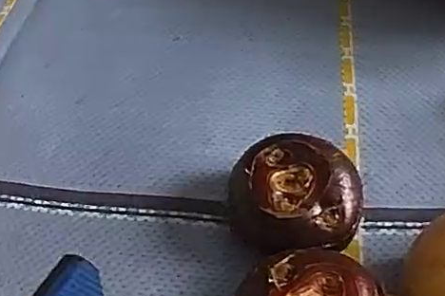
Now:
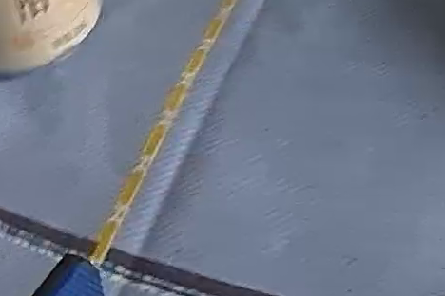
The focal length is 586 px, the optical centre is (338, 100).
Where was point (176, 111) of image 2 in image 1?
out of view
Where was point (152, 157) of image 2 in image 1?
out of view
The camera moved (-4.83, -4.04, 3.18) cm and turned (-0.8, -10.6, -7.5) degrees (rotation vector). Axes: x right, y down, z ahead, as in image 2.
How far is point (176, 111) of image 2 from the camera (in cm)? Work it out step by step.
In image 1: out of view, so can't triangulate
Depth by eye ≈ 20.5 cm
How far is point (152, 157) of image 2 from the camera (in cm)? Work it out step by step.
In image 1: out of view, so can't triangulate
Depth by eye ≈ 19.1 cm
